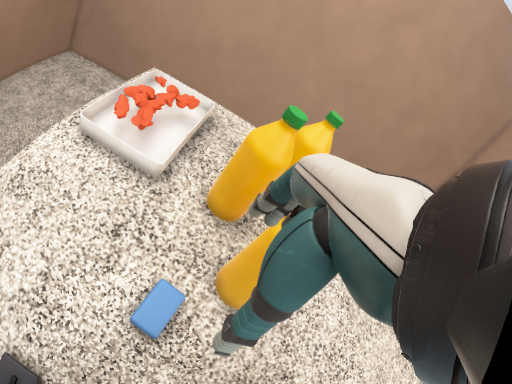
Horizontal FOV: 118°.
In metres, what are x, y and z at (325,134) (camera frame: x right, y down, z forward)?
(0.152, -0.125, 0.516)

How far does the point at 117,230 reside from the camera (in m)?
0.38

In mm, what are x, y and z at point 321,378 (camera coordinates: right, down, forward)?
(134, 380, 393)

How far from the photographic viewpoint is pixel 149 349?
29.1cm

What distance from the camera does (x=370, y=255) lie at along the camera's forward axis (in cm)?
5.9

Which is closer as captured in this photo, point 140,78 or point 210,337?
point 210,337

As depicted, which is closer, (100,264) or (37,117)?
(100,264)

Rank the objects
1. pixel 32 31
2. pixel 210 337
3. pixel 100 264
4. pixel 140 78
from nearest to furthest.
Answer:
pixel 100 264, pixel 210 337, pixel 140 78, pixel 32 31

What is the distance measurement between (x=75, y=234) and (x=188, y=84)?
1.61m

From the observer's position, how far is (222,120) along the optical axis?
756 mm

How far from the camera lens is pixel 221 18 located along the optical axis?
132.0 centimetres

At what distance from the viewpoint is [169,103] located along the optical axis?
56.2cm

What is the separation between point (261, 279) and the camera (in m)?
0.10

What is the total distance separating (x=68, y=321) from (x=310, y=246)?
1.204ft

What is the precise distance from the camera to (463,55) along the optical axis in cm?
107.1

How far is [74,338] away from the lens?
9.35 inches

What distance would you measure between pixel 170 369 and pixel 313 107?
1.67 meters

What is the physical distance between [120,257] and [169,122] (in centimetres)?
38.8

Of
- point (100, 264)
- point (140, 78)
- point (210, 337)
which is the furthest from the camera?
point (140, 78)

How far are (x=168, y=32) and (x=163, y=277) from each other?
1.71 m

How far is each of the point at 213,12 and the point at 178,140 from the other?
4.130 feet

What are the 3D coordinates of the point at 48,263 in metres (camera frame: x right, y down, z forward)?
(-0.317, 0.109, 0.274)

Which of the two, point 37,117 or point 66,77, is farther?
point 66,77
